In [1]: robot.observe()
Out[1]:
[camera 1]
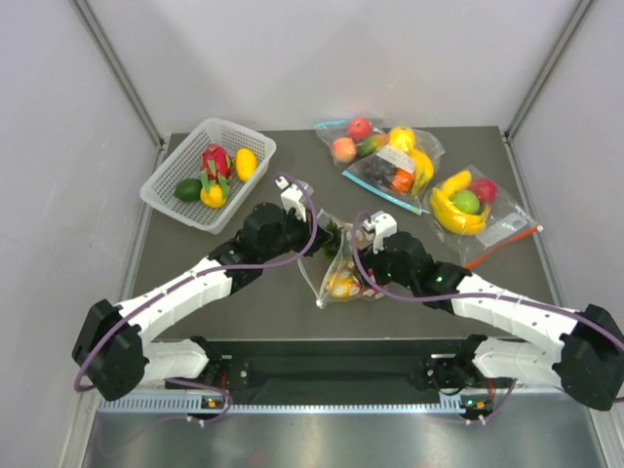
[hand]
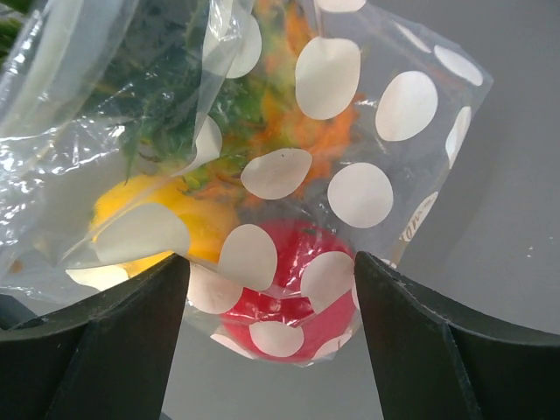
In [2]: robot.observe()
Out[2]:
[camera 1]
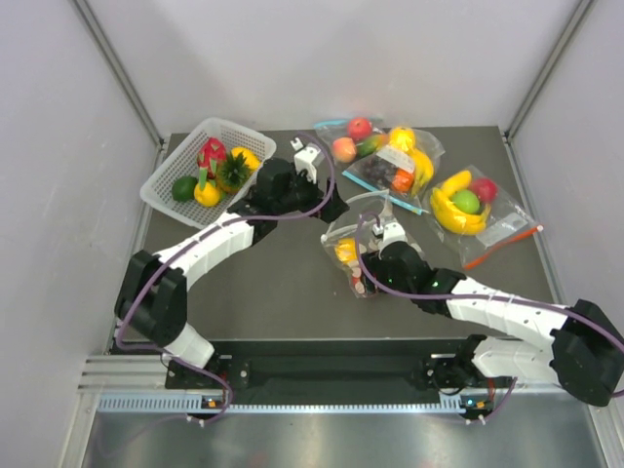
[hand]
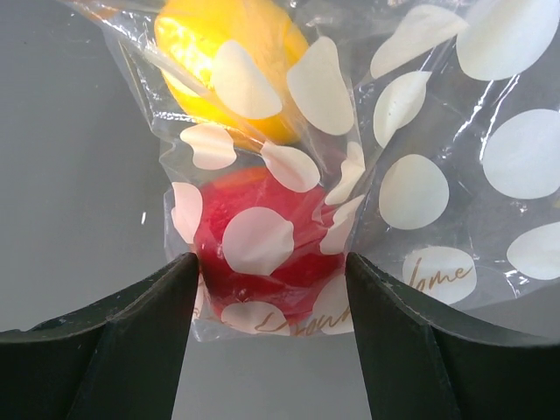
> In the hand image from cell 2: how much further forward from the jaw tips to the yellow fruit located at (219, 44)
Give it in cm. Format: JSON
{"answer_cm": 5.8}
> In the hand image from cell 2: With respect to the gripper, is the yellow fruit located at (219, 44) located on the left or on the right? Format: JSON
{"answer": "left"}
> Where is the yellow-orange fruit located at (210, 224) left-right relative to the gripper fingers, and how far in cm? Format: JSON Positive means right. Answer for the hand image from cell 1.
{"right_cm": -2.3}
